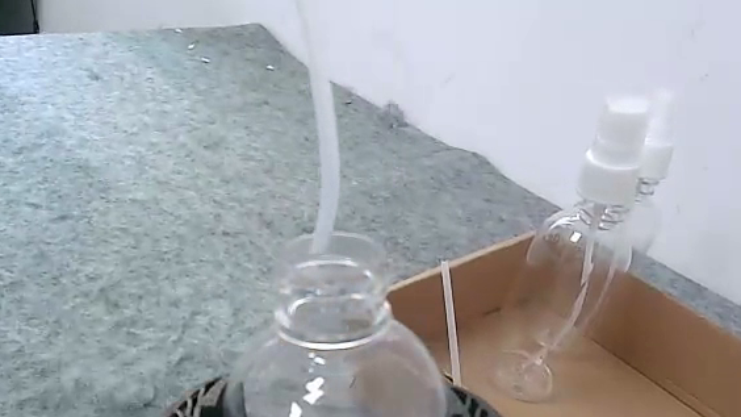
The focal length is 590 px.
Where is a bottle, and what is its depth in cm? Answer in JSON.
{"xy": [580, 251], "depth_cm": 26.1}
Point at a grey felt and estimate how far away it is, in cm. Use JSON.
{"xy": [112, 187], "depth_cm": 39.0}
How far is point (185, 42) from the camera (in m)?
0.65
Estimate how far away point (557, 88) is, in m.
0.48
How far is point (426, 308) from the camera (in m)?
0.29
